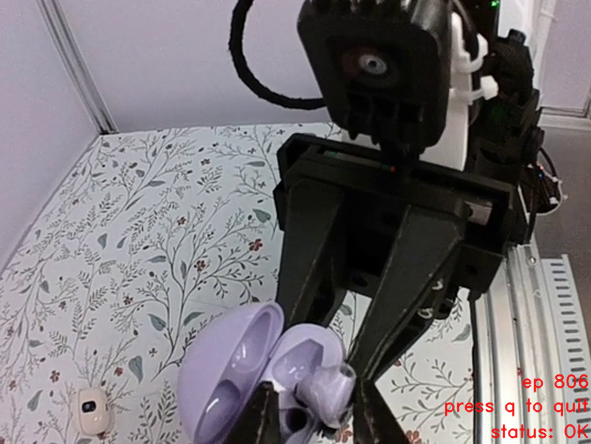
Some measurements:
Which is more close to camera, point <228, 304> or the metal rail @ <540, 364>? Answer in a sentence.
Of point <228, 304> and the metal rail @ <540, 364>, the lower depth value goes to the metal rail @ <540, 364>.
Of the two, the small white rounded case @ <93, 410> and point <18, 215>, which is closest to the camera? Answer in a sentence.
Of the small white rounded case @ <93, 410> and point <18, 215>, the lower depth value goes to the small white rounded case @ <93, 410>.
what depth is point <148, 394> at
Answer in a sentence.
Point <148, 394> appears at a camera distance of 360 mm.
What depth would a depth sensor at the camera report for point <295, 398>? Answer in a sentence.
The image puts point <295, 398> at a depth of 99 mm.
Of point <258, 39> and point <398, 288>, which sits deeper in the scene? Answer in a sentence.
From the camera's viewpoint, the farther of point <258, 39> and point <398, 288> is point <258, 39>.
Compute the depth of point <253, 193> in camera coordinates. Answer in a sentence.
The range from the camera to point <253, 193> is 537 mm.
